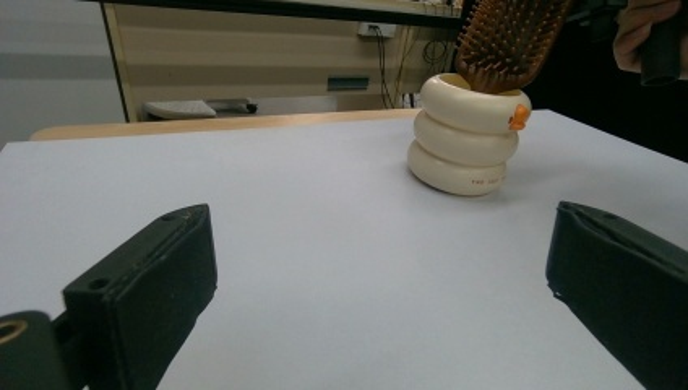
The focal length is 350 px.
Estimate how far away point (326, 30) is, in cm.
143.9
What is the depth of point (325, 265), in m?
0.243
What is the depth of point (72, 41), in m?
1.075
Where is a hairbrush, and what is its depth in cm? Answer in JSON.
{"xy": [511, 28], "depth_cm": 31.4}
